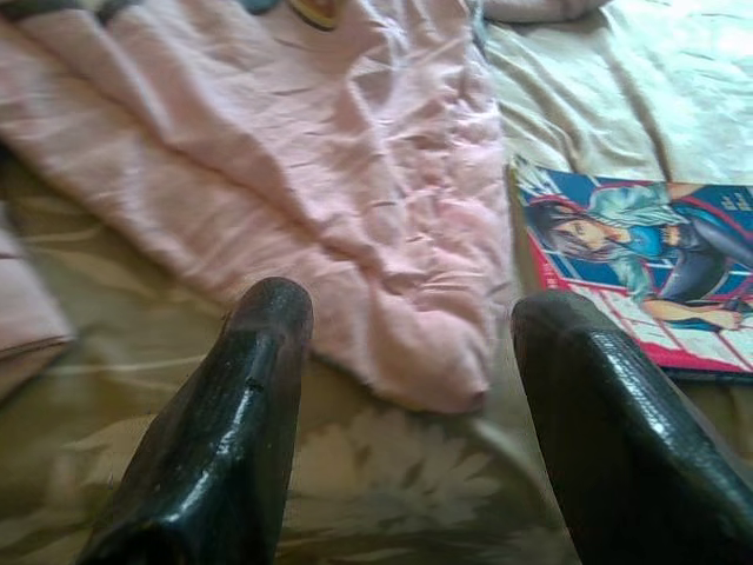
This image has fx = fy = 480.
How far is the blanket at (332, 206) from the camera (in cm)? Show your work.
True size ≈ 22.2 cm
Opposite edges: (86, 206), (506, 206)
Apparent size = 506 - 86 = 420 px
Distance = focal length * true size / apparent size = 480 * 22.2 / 420 = 25.4 cm
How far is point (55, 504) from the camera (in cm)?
20.6
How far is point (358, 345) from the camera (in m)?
0.211
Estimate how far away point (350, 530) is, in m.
0.234
